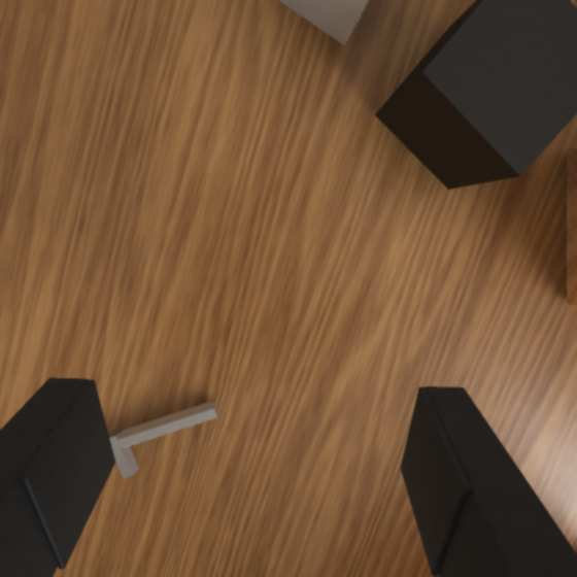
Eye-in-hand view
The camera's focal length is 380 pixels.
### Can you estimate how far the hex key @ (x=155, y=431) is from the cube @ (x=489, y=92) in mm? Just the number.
121

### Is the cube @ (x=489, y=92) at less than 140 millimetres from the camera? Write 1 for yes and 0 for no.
1

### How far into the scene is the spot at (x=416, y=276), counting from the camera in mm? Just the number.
117

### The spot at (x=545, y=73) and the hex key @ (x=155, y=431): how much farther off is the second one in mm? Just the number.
32

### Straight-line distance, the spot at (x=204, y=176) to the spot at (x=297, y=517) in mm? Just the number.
113

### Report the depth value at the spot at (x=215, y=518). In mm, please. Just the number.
124

